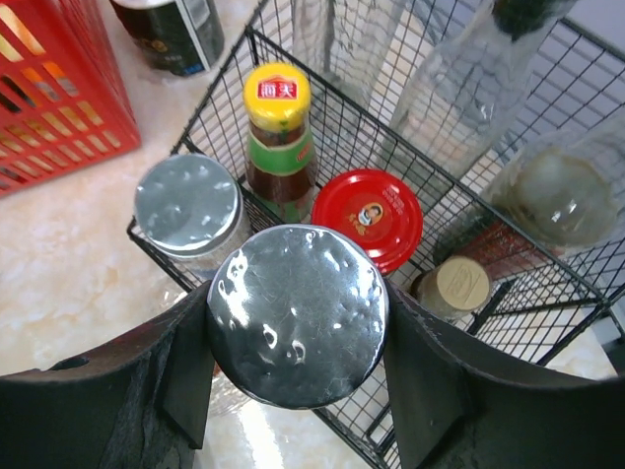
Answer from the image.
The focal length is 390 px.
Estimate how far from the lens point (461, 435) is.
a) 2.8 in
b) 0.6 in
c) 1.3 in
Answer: a
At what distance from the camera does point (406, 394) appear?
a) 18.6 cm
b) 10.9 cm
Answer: b
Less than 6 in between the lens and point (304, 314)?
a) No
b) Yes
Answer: b
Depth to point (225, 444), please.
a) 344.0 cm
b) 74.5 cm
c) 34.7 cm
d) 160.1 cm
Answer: c
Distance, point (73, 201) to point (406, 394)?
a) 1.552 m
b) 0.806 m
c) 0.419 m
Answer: c
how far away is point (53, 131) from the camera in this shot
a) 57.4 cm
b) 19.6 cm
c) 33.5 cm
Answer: c
